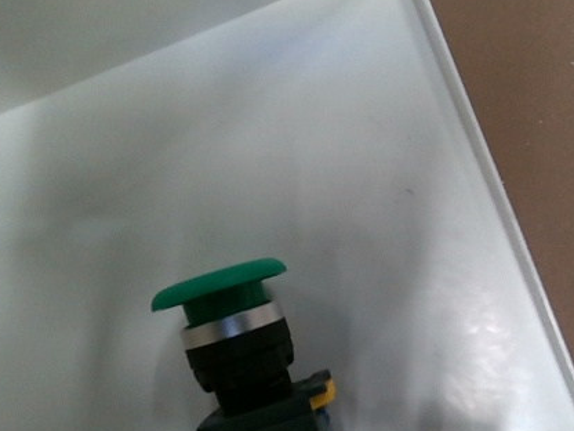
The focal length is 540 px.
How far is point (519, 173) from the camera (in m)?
0.242
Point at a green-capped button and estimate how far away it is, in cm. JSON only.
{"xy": [231, 290], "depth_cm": 13.5}
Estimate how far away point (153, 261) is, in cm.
17.1
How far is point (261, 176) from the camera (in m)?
0.170
